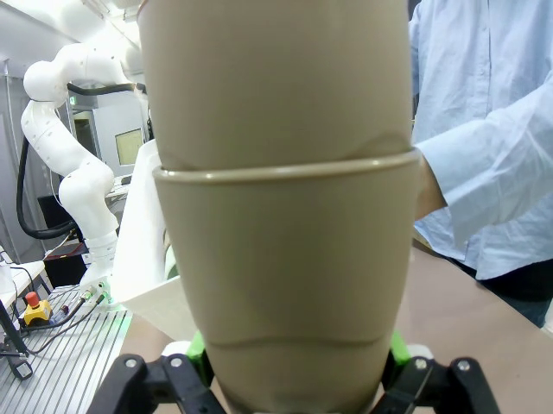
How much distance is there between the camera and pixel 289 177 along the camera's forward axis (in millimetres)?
57

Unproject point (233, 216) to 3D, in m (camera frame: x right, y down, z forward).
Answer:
(-0.007, 0.000, 0.061)

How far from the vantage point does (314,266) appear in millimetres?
64

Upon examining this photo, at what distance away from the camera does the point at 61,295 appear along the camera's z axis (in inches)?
35.54

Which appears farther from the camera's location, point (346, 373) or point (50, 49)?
point (50, 49)

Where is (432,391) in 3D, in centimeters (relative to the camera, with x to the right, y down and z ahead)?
(5.2, 5.6, 8.0)

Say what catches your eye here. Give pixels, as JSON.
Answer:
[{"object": "basket", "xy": [143, 259]}]

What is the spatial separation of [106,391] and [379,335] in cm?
7.9

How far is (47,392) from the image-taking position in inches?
20.06

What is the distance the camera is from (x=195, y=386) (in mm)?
80

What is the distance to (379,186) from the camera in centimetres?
6.0

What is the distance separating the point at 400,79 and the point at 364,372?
79 mm

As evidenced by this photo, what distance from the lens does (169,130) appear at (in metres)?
0.06

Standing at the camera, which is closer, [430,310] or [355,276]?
[355,276]

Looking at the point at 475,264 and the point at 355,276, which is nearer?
the point at 355,276

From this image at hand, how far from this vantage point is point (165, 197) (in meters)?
0.07

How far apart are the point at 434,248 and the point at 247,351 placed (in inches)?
19.99

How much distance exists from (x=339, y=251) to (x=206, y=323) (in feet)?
0.14
